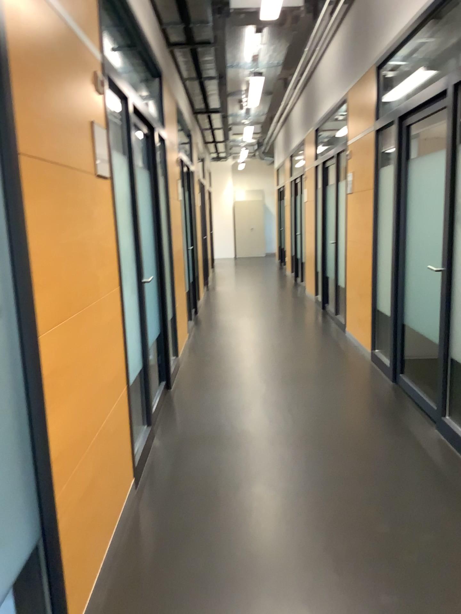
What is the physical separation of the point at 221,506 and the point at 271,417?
1.11 m

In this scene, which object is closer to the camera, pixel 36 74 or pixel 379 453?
pixel 36 74

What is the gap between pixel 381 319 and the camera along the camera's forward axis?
15.2 feet

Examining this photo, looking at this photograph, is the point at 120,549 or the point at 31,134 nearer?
the point at 31,134

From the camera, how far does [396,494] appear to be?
2.51 metres

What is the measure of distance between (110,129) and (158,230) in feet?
5.24

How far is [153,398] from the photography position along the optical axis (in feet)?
12.5

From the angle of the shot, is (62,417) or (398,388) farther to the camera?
(398,388)

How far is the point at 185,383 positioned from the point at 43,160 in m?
3.00

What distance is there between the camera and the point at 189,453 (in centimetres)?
304

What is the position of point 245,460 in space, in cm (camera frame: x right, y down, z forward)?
(8, 89, 292)

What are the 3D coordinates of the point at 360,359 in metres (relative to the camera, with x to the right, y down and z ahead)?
(1.21, 0.51, 4.80)

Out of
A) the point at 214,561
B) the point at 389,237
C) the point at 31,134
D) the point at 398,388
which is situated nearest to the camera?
the point at 31,134

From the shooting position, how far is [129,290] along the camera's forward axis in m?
2.96

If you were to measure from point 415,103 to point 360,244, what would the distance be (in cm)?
164

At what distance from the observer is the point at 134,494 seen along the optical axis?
2609 mm

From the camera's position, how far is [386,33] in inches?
152

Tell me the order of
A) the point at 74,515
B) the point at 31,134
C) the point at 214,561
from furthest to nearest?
the point at 214,561 > the point at 74,515 > the point at 31,134

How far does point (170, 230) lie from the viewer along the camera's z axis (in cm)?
470

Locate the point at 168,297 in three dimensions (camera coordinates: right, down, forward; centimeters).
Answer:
(-55, -7, 447)

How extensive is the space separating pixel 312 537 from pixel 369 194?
3227 mm

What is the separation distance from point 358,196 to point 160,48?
2.20 metres

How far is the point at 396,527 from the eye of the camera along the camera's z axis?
2248 millimetres
